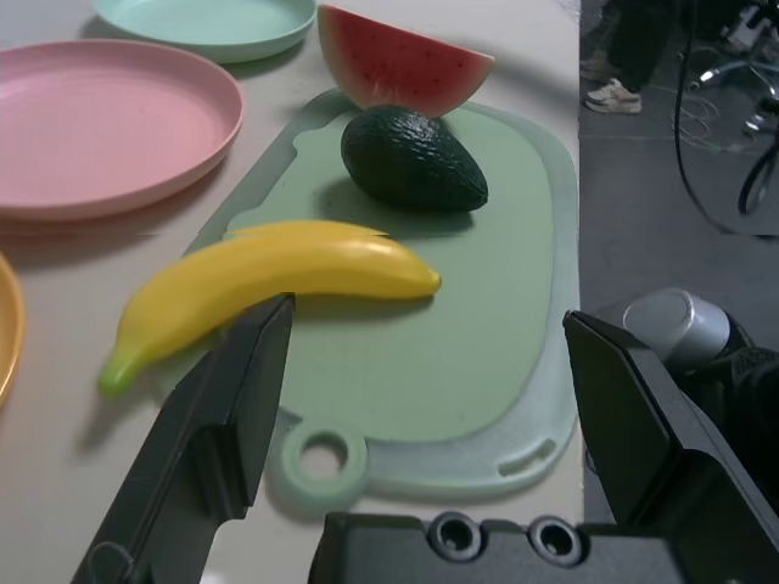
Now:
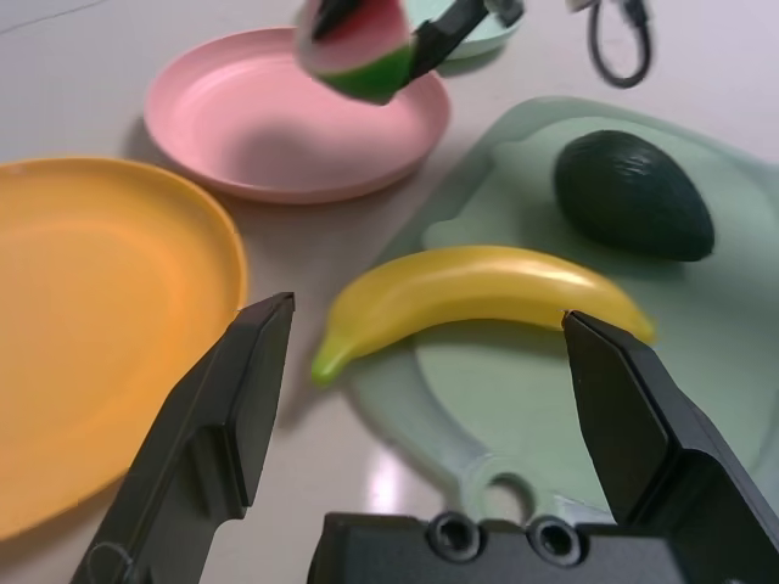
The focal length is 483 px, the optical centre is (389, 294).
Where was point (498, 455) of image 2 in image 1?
[310, 418]
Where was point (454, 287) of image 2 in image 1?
[248, 268]
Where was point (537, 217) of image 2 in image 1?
[339, 195]
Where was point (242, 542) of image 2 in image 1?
[45, 570]
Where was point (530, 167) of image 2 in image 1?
[327, 149]
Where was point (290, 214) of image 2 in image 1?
[83, 229]
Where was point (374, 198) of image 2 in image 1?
[175, 201]
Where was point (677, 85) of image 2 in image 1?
hidden
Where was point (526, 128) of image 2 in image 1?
[326, 116]
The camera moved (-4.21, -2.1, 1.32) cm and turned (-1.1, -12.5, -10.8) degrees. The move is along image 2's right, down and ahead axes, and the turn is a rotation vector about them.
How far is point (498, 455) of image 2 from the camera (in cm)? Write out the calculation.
In image 1: (310, 418)
Lens distortion: small
Corrected for the turn = (310, 418) rotated by (1.1, 12.5, 10.8) degrees = (395, 399)
Parallax in x = 395 - 498 = -103 px
Pixels from centre = 395 - 389 = 6 px
Depth = (focal length * move right - pixels from centre * move ahead) / parallax = (483 * (-4.21) - 6 * 1.32) / (-103) = (-2033.43 - 7.92) / (-103) = -2041.35 / (-103) = 19.8 cm
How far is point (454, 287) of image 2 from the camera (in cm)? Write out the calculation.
In image 1: (248, 268)
Lens distortion: small
Corrected for the turn = (248, 268) rotated by (1.1, 12.5, 10.8) degrees = (364, 244)
Parallax in x = 364 - 454 = -90 px
Pixels from centre = 364 - 389 = -25 px
Depth = (focal length * move right - pixels from centre * move ahead) / parallax = (483 * (-4.21) - (-25) * 1.32) / (-90) = (-2033.43 - (-33)) / (-90) = -2000.43 / (-90) = 22.2 cm
